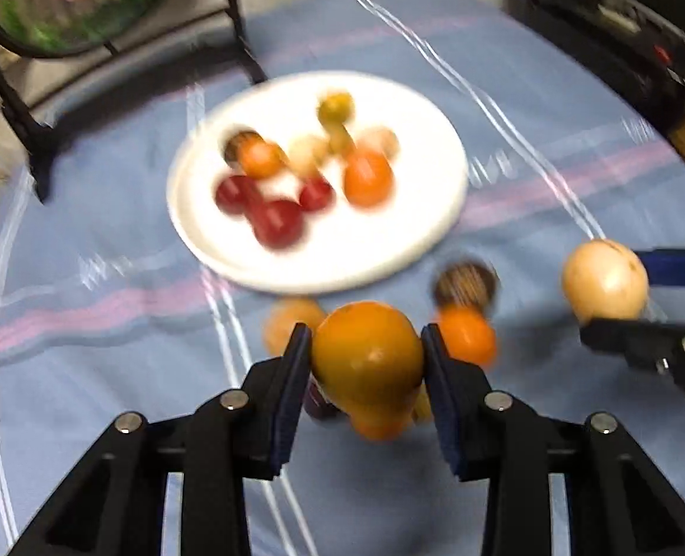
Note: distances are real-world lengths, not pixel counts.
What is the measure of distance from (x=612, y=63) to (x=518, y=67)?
0.68 m

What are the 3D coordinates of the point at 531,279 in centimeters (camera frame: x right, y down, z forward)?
(14.2, 0.4, 24.7)

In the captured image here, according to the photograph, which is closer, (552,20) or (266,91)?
(266,91)

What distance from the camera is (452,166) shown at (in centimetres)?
27.6

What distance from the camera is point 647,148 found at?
291 mm

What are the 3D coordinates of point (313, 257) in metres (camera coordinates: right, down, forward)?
(-0.022, -0.015, 0.269)

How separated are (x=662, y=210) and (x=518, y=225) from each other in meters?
0.18

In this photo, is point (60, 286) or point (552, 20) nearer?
point (60, 286)

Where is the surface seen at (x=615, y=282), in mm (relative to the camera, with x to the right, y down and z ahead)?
(105, 5, 111)

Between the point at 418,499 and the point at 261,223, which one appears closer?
the point at 418,499

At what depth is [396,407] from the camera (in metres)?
0.11

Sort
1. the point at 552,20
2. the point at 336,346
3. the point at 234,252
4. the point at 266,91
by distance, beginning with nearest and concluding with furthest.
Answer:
1. the point at 336,346
2. the point at 234,252
3. the point at 266,91
4. the point at 552,20

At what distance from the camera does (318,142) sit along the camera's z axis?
0.29 m

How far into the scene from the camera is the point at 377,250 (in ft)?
0.88

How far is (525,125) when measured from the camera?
0.32 metres

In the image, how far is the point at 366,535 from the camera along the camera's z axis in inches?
7.07

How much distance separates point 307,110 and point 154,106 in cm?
24.2

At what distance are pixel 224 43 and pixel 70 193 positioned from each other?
27.9cm

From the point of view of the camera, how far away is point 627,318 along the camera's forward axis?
107 millimetres

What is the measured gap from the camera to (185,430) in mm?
77

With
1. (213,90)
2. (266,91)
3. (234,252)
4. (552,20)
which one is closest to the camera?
(234,252)

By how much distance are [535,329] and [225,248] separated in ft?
0.78
